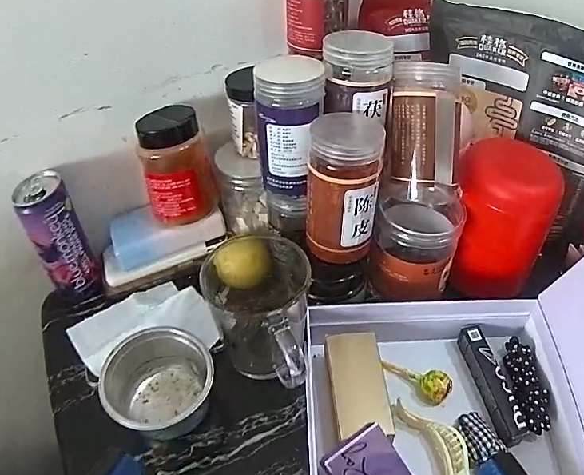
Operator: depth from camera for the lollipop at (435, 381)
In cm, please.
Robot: 40 centimeters
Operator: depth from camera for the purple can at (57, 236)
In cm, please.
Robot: 45 centimeters
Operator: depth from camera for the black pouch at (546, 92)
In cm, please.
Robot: 44 centimeters
